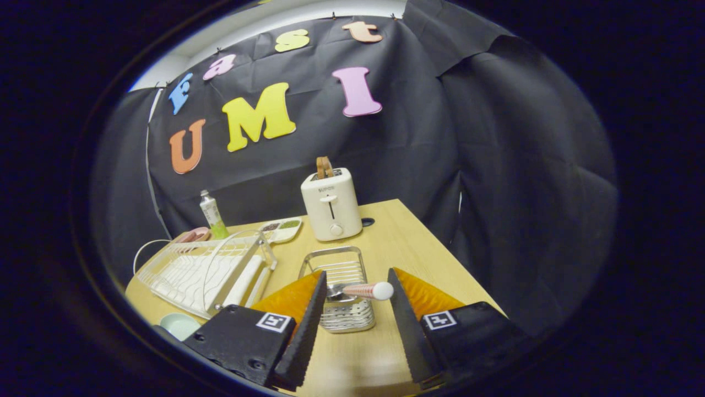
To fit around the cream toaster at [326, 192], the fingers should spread 118 mm.
